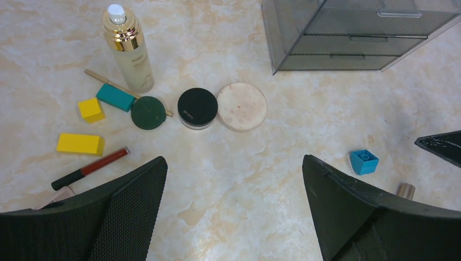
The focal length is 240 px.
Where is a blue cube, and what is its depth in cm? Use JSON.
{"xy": [363, 160], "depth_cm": 39.7}
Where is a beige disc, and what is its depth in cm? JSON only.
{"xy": [242, 103], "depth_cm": 39.5}
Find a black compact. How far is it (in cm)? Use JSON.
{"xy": [197, 103], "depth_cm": 36.4}
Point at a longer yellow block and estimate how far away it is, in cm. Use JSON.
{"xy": [74, 143], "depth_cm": 31.5}
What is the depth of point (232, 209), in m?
0.355
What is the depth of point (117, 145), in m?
0.349
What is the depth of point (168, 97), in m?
0.386
